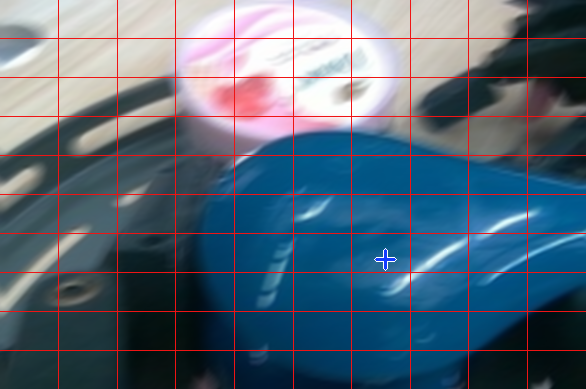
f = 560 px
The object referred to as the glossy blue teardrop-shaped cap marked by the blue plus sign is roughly 0.046m long.
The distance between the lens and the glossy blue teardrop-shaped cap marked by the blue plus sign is 0.067m.
